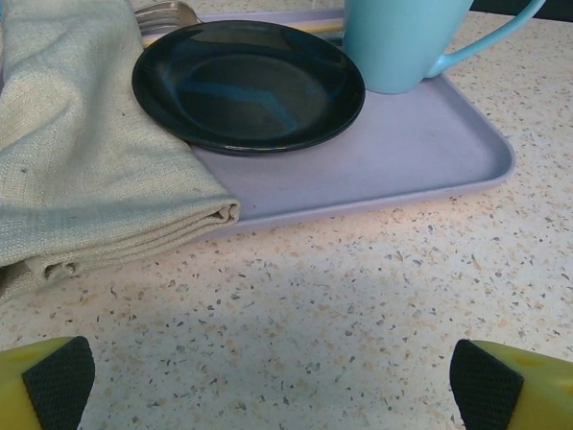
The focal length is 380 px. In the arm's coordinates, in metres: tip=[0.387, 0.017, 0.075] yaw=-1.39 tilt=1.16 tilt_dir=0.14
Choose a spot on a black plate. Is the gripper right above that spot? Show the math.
Black plate: at (237, 87)
Going straight down, the gripper lands at: (257, 417)
Offset right in the image ≈ -0.019 m
Offset up in the image ≈ 0.200 m
Image right, in the arm's axes = (cos(yaw), sin(yaw)) = (cos(-1.39), sin(-1.39)) = (0.180, -0.984)
Image up, in the arm's axes = (-sin(yaw), cos(yaw)) = (0.984, 0.180)
Move = offset right * image right + offset up * image up = -0.019 * (0.180, -0.984) + 0.200 * (0.984, 0.180) = (0.193, 0.055) m
Goal = tip + move = (0.387, 0.017) + (0.193, 0.055) = (0.580, 0.072) m
Length of the move = sqrt(0.193^2 + 0.055^2) = 0.201 m
Lined up (within 0.02 m)? 0.201 >= 0.02, so no
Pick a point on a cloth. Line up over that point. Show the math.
Cloth: at (83, 186)
Going straight down, the gripper lands at: (257, 417)
Offset right in the image ≈ -0.085 m
Offset up in the image ≈ 0.090 m
Image right, in the arm's axes = (cos(yaw), sin(yaw)) = (cos(-1.39), sin(-1.39)) = (0.180, -0.984)
Image up, in the arm's axes = (-sin(yaw), cos(yaw)) = (0.984, 0.180)
Move = offset right * image right + offset up * image up = -0.085 * (0.180, -0.984) + 0.090 * (0.984, 0.180) = (0.073, 0.100) m
Goal = tip + move = (0.387, 0.017) + (0.073, 0.100) = (0.460, 0.117) m
Length of the move = sqrt(0.073^2 + 0.100^2) = 0.124 m
Lined up before the move (within 0.02 m)? 0.124 >= 0.02, so no
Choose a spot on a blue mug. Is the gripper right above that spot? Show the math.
Blue mug: at (398, 33)
Going straight down, the gripper lands at: (257, 417)
Offset right in the image ≈ 0.083 m
Offset up in the image ≈ 0.218 m
Image right, in the arm's axes = (cos(yaw), sin(yaw)) = (cos(-1.39), sin(-1.39)) = (0.180, -0.984)
Image up, in the arm's axes = (-sin(yaw), cos(yaw)) = (0.984, 0.180)
Move = offset right * image right + offset up * image up = 0.083 * (0.180, -0.984) + 0.218 * (0.984, 0.180) = (0.229, -0.042) m
Goal = tip + move = (0.387, 0.017) + (0.229, -0.042) = (0.616, -0.025) m
Length of the move = sqrt(0.229^2 + (-0.042)^2) = 0.233 m
Lined up (within 0.02 m)? 0.233 >= 0.02, so no
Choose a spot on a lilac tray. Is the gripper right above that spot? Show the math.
Lilac tray: at (417, 145)
Going straight down, the gripper lands at: (257, 417)
Offset right in the image ≈ 0.101 m
Offset up in the image ≈ 0.163 m
Image right, in the arm's axes = (cos(yaw), sin(yaw)) = (cos(-1.39), sin(-1.39)) = (0.180, -0.984)
Image up, in the arm's axes = (-sin(yaw), cos(yaw)) = (0.984, 0.180)
Move = offset right * image right + offset up * image up = 0.101 * (0.180, -0.984) + 0.163 * (0.984, 0.180) = (0.179, -0.070) m
Goal = tip + move = (0.387, 0.017) + (0.179, -0.070) = (0.566, -0.053) m
Length of the move = sqrt(0.179^2 + (-0.070)^2) = 0.192 m
Lined up (within 0.02 m)? 0.192 >= 0.02, so no
